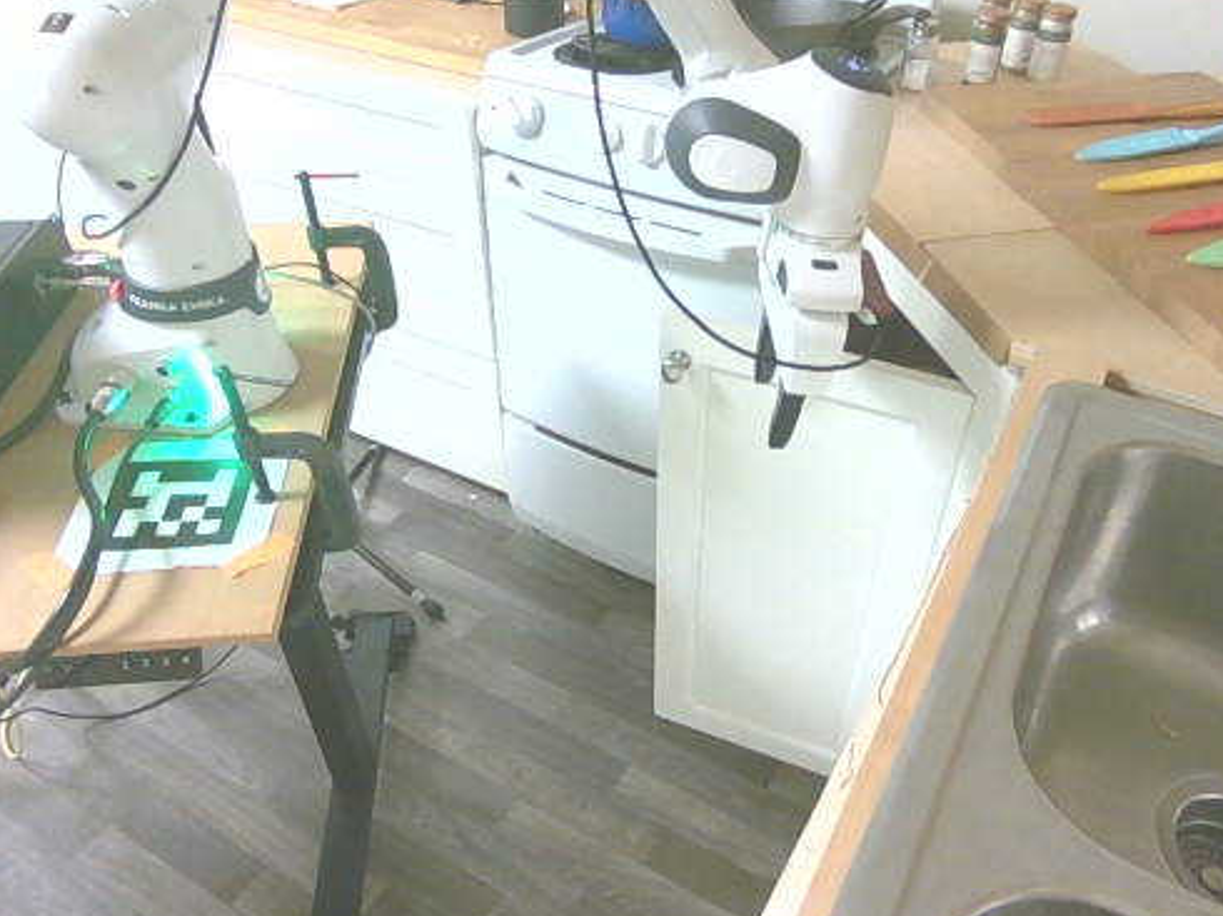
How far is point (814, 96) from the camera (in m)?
0.743
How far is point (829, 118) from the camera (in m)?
0.747
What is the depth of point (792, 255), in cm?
80.7
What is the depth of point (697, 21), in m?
0.825
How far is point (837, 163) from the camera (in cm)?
76.4
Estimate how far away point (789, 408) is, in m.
0.902
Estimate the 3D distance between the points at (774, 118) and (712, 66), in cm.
9.6
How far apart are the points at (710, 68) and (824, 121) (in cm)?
12.1
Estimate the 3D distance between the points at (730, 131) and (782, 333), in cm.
19.0
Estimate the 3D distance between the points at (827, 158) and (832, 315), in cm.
12.6
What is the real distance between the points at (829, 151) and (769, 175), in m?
0.050
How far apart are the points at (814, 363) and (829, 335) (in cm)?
2.7
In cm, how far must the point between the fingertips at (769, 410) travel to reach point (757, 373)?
4.5
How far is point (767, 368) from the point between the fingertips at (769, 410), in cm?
4.6
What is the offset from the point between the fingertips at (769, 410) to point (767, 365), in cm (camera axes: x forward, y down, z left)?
1.6, -4.5, 0.1
